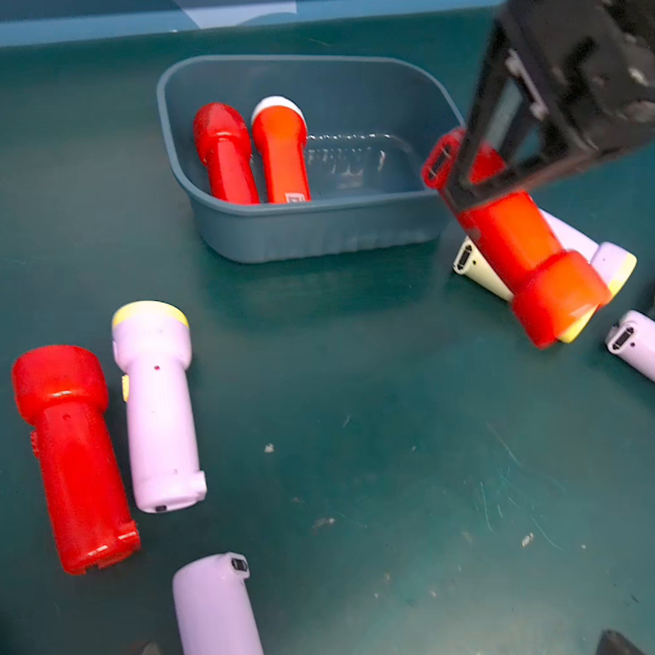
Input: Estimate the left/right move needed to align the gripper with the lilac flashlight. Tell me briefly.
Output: Looks like 7.5 cm left.
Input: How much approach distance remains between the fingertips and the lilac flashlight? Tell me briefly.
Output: 6.9 cm more.
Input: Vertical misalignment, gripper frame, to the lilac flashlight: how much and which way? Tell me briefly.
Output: Just 11.2 cm down.
